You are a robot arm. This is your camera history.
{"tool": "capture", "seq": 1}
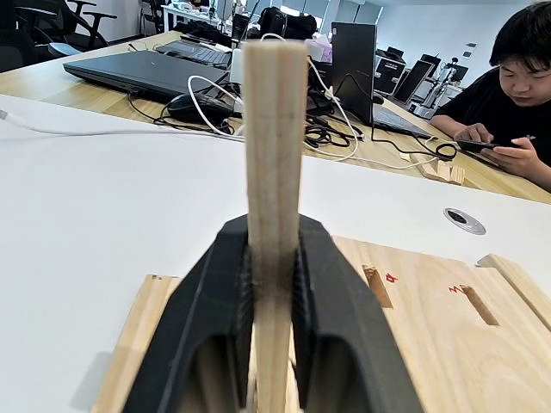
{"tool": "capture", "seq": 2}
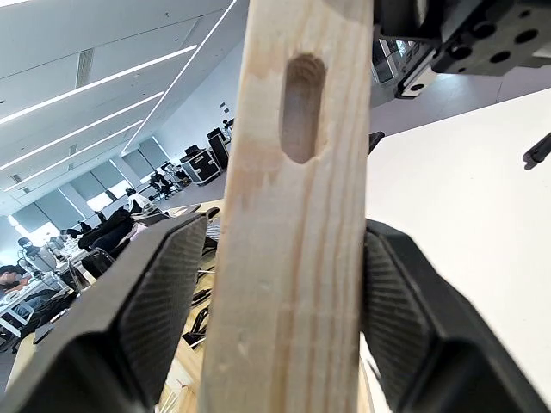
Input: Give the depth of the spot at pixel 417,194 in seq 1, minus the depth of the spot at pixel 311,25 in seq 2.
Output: 34.0 cm.
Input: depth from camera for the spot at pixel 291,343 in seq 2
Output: 7.4 cm.
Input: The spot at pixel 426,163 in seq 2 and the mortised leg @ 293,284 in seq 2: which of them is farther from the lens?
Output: The spot at pixel 426,163 in seq 2.
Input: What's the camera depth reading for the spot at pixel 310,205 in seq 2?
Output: 7.7 cm.
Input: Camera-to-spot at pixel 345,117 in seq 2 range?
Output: 7.8 cm.
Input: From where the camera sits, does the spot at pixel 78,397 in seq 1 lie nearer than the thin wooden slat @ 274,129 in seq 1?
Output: Nope.
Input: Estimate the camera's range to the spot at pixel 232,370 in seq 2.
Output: 7.4 cm.
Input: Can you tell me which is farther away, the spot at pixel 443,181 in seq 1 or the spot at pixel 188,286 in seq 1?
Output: The spot at pixel 443,181 in seq 1.
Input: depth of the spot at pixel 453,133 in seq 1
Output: 94.6 cm.
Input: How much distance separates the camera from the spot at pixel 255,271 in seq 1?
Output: 7.4 cm.
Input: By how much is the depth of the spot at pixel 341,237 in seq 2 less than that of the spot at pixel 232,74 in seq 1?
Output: 52.5 cm.
